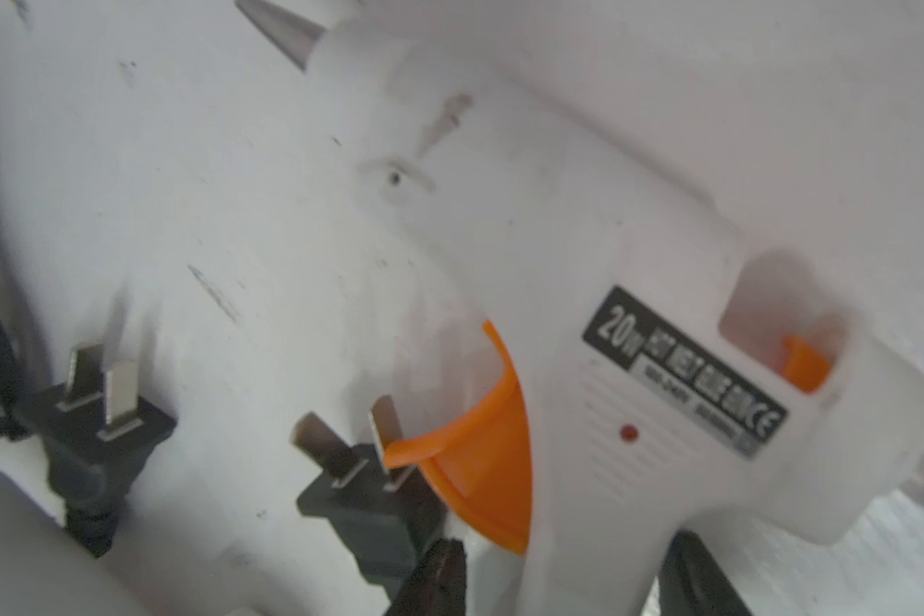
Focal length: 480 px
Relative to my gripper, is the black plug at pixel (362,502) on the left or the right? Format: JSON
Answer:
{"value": "left"}
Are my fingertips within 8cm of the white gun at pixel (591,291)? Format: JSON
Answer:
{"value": true}
